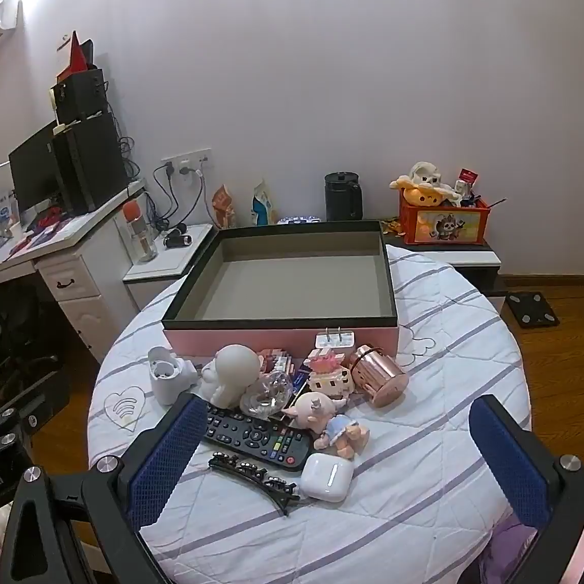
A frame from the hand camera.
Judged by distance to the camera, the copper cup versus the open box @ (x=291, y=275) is closer.
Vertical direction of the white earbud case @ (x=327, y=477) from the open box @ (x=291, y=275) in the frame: down
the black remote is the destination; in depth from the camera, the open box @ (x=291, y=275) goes closer
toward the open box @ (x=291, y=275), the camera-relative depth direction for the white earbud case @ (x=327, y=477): farther
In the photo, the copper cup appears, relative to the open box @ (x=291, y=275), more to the right.
